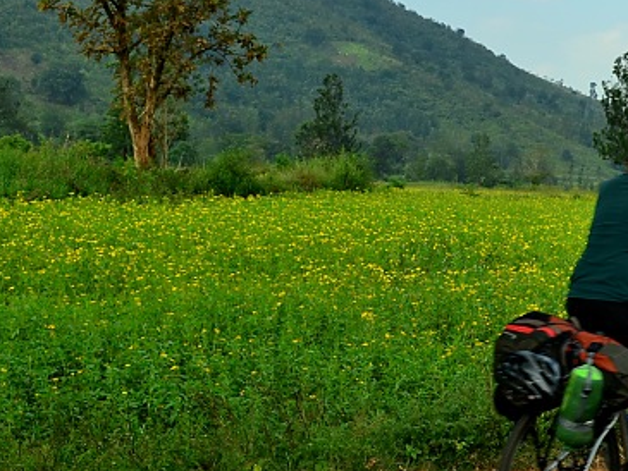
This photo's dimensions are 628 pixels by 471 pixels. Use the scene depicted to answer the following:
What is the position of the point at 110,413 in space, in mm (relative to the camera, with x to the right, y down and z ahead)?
(-1286, 1143, 7076)

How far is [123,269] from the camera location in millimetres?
13769

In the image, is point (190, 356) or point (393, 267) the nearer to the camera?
point (190, 356)

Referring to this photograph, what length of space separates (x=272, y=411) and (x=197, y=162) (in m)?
70.2

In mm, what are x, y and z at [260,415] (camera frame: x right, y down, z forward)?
(-342, 1185, 7133)

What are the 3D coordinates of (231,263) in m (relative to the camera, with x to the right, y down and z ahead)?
(-1.10, 0.39, 14.78)

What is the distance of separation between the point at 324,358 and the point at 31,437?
251cm

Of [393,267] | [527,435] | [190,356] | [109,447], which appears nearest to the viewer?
[527,435]

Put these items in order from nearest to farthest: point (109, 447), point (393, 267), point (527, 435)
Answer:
point (527, 435) → point (109, 447) → point (393, 267)

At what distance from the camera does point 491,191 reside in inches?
2000

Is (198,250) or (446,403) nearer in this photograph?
(446,403)

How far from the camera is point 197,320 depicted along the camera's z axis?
957 centimetres

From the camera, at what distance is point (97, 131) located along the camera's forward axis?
7753 centimetres

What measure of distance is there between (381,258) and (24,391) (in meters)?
9.28

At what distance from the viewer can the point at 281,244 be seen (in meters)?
16.9

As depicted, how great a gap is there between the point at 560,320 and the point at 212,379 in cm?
343

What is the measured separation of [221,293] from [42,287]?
104 inches

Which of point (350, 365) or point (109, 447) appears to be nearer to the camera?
point (109, 447)

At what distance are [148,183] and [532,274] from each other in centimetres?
1740

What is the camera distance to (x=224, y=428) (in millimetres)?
6894

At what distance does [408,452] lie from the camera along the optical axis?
6976 millimetres

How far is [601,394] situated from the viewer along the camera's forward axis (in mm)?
4903

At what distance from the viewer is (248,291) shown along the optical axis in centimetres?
1153
